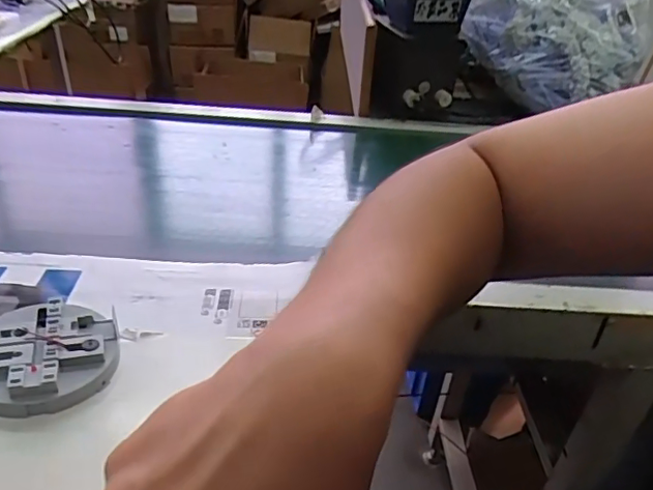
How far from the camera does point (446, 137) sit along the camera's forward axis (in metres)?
0.905

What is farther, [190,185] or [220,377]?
[190,185]

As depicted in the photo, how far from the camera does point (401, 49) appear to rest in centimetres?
88.5

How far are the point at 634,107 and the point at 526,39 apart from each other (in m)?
0.688

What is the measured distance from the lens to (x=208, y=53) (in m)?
2.439

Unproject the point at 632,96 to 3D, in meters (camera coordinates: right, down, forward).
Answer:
(0.158, -0.075, 0.315)

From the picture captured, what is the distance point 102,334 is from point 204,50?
87.53 inches

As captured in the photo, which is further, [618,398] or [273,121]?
[273,121]

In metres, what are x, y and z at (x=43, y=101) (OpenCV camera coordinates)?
(-0.416, -0.207, 0.874)

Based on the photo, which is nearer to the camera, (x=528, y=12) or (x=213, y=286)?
(x=213, y=286)

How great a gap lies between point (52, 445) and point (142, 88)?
2.218 m

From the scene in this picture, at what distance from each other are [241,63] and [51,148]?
1.797 m

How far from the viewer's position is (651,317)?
52.2 centimetres

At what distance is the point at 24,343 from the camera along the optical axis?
389mm

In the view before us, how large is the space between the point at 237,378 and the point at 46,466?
8.53 inches

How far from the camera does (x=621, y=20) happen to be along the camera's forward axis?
3.129 ft

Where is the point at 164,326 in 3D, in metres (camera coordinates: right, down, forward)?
(-0.129, 0.065, 0.448)

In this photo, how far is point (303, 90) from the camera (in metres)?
2.362

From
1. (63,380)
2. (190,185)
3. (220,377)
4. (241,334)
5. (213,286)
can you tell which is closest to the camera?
(220,377)

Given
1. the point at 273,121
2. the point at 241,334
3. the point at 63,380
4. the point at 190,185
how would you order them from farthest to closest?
1. the point at 273,121
2. the point at 190,185
3. the point at 241,334
4. the point at 63,380

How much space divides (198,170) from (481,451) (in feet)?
2.423

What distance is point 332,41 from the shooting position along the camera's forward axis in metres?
2.516

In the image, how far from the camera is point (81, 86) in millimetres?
2118
